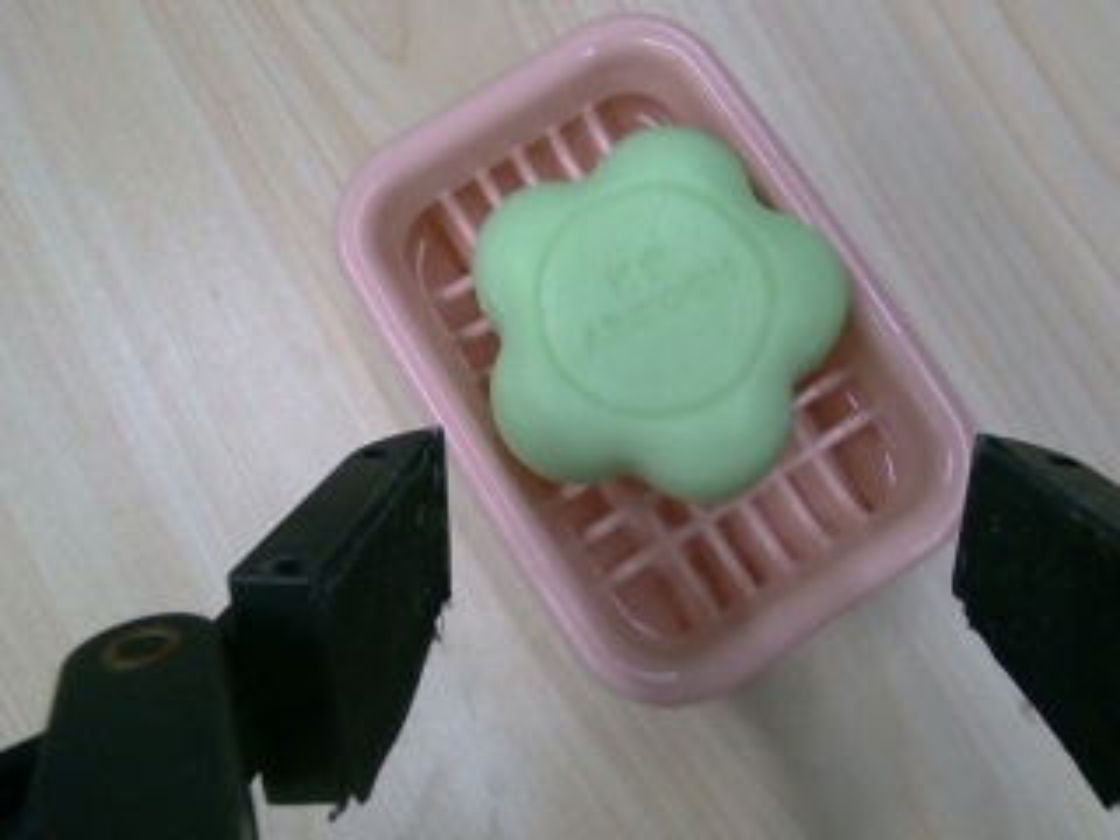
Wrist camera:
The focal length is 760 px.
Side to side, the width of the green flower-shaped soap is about 6 centimetres.
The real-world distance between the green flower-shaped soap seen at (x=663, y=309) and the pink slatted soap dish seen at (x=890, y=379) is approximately 5 centimetres.
